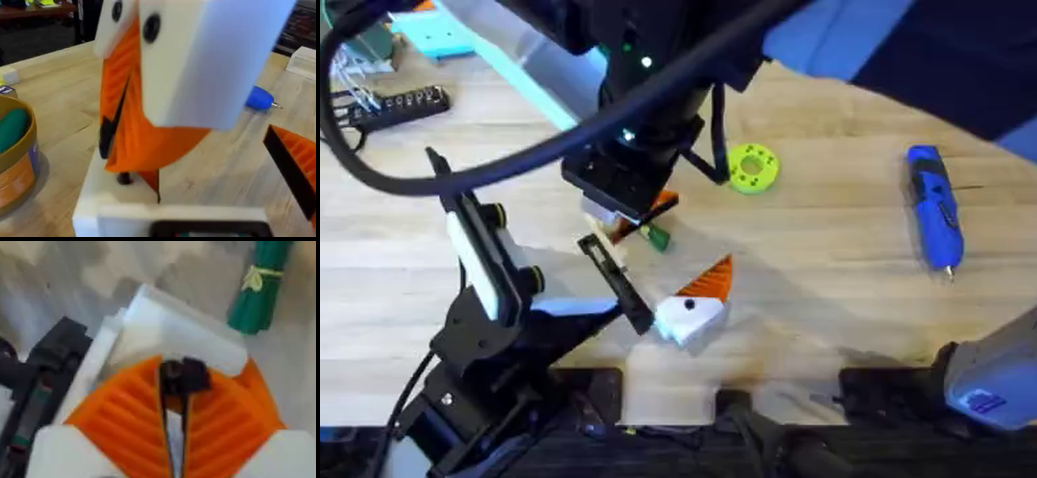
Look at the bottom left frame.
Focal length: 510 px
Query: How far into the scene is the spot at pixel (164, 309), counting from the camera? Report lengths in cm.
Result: 19.2 centimeters
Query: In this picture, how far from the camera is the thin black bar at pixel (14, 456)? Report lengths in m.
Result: 0.207 meters
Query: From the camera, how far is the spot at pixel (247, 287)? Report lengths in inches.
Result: 13.9 inches
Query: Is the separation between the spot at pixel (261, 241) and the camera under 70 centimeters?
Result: yes
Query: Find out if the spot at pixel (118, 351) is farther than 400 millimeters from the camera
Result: no
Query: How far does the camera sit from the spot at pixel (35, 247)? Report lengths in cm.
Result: 37.6 centimeters
